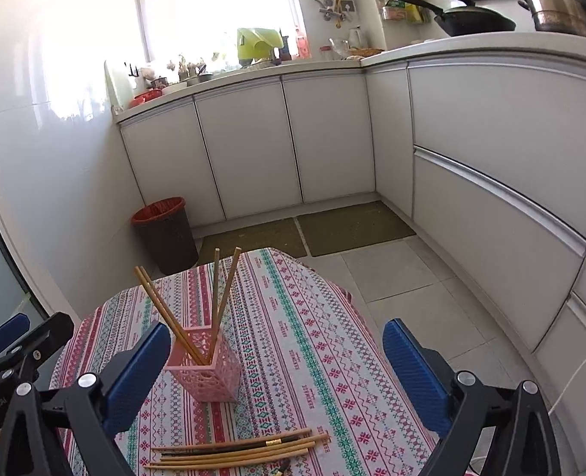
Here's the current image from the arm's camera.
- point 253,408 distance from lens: 12.4 in
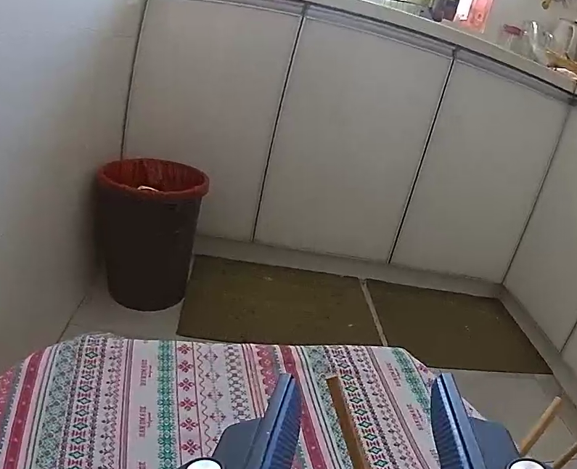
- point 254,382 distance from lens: 19.3 in
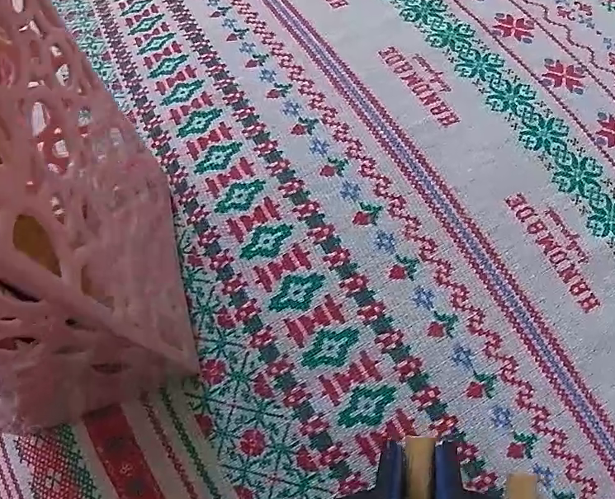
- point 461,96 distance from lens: 6.2 in
